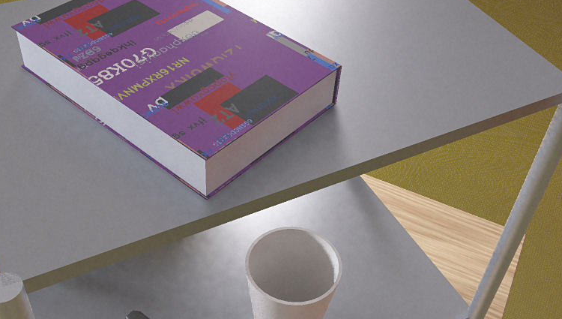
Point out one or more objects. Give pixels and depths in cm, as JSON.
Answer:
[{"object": "cup", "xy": [291, 278], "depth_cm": 66.7}, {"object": "book", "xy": [180, 76], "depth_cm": 41.4}]

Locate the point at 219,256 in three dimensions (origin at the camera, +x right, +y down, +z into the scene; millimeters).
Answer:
(-67, 104, 726)

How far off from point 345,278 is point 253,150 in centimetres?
34.8

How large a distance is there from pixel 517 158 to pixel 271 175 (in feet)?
8.046

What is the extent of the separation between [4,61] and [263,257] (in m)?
0.291

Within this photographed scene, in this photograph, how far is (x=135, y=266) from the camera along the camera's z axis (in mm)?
709

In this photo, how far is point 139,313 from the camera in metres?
0.655

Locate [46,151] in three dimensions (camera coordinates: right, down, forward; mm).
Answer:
(-141, -5, 406)

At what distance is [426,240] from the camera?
116.0cm

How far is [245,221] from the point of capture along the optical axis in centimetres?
76.4

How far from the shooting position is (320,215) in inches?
30.60

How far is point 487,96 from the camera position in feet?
1.550

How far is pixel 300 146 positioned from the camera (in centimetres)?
42.3

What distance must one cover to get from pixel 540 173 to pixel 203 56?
0.291 m

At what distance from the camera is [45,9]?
517mm

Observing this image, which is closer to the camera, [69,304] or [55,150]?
[55,150]
